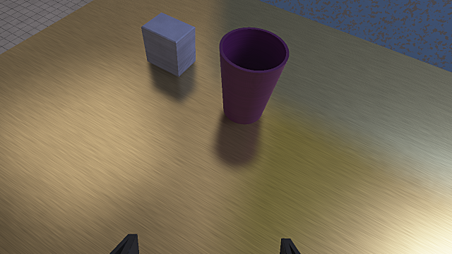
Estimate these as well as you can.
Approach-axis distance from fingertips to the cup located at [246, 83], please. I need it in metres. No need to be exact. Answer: about 0.18 m
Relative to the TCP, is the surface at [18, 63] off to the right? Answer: nope
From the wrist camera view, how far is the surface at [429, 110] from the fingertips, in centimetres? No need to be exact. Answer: about 39 cm
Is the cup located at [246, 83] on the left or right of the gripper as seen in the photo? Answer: right
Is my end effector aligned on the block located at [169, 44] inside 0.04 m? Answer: nope
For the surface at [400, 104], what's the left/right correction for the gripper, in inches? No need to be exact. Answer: right 9 in
